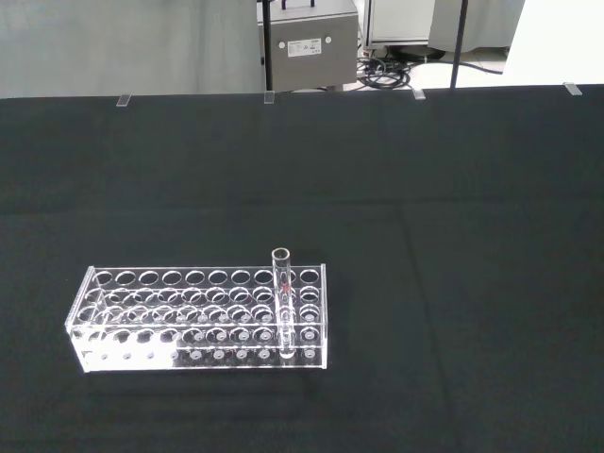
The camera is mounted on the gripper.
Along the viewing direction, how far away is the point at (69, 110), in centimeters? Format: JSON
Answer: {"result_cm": 101.8}
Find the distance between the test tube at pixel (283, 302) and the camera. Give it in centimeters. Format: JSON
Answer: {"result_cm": 55.8}
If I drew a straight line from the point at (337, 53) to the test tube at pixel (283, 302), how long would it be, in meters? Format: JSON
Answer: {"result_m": 1.698}
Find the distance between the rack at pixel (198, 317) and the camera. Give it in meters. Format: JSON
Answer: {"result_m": 0.605}
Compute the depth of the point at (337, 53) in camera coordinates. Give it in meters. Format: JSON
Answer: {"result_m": 2.096}
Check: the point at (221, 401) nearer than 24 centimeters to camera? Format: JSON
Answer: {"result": false}
